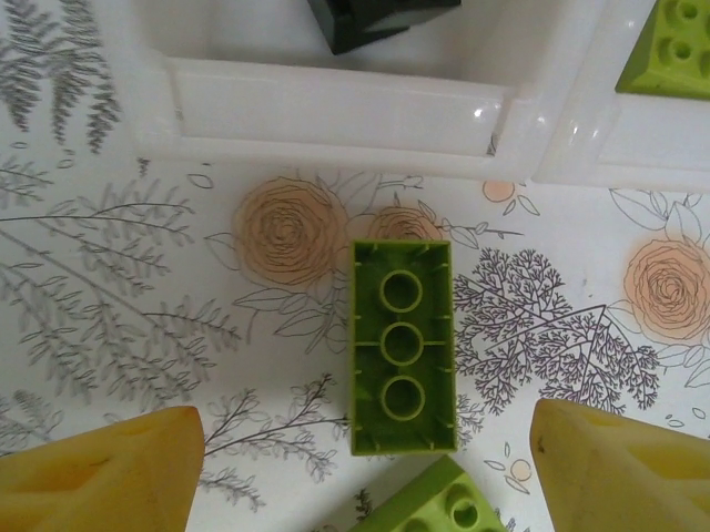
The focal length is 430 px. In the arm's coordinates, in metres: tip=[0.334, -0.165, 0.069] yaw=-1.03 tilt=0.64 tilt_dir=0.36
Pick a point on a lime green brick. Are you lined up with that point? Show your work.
Lime green brick: at (669, 61)
Going straight down, the gripper lands at: (350, 402)
Offset right in the picture: about 0.113 m
Offset up in the picture: about 0.112 m
Picture right, in the arm's axes = (cos(yaw), sin(yaw)) = (cos(-1.03), sin(-1.03)) = (0.515, -0.857)
Picture up, in the arm's axes = (-sin(yaw), cos(yaw)) = (0.857, 0.515)
Move = offset right * picture right + offset up * picture up = 0.113 * (0.515, -0.857) + 0.112 * (0.857, 0.515) = (0.154, -0.039) m
Goal = tip + move = (0.334, -0.165) + (0.154, -0.039) = (0.488, -0.204) m
Length of the move = sqrt(0.154^2 + (-0.039)^2) = 0.159 m
Lined up (within 0.02 m)? 0.159 >= 0.02, so no
